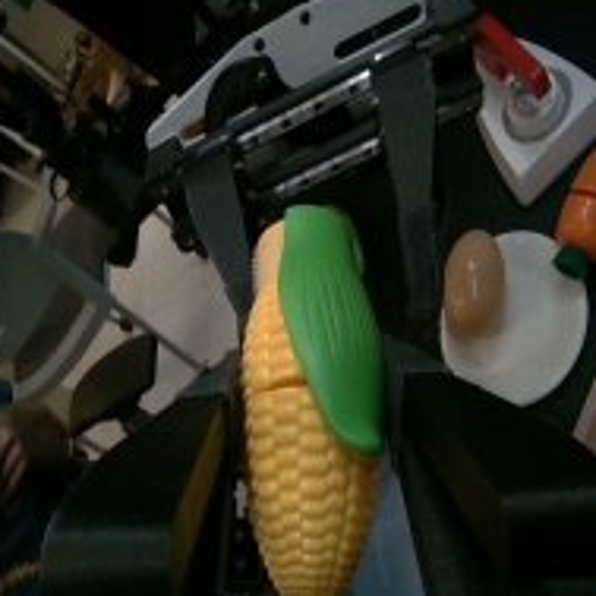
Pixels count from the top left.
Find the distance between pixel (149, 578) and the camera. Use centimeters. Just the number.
7.0

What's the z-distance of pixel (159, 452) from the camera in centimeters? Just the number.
8.9

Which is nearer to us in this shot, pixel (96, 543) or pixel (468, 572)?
pixel (96, 543)

